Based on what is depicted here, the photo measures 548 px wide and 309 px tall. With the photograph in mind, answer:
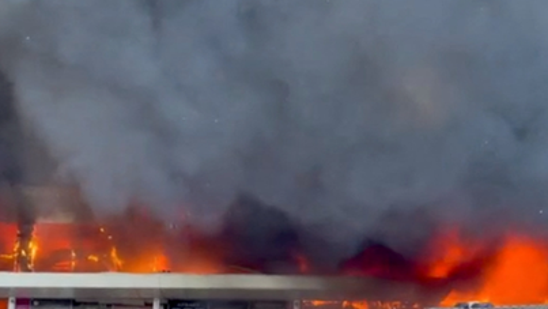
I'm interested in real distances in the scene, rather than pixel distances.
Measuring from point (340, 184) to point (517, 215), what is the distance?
4950mm

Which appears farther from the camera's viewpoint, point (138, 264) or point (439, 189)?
point (138, 264)

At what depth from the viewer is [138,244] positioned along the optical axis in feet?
123

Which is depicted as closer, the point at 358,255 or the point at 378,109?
the point at 378,109

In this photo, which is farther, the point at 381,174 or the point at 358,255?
the point at 358,255

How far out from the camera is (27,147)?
37218 mm

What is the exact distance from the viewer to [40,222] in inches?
1567

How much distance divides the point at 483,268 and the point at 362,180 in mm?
6470

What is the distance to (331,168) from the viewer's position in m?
30.9

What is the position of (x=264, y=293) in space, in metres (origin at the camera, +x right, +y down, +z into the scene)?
(-0.28, 4.12, 35.21)

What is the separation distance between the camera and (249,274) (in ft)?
117

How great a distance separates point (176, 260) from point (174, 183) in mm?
4993

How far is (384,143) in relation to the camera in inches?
1195

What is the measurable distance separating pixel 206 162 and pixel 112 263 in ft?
25.5

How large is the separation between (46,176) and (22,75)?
744cm

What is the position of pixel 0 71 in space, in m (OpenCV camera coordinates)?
(-7.67, -2.31, 34.06)

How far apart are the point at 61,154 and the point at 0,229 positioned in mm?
9498

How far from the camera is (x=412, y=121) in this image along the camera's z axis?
99.9ft

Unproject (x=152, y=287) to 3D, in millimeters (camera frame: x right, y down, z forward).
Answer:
(-3505, 3864, 34474)

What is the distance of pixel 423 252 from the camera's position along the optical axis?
34.4m

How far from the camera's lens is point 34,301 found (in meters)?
36.2
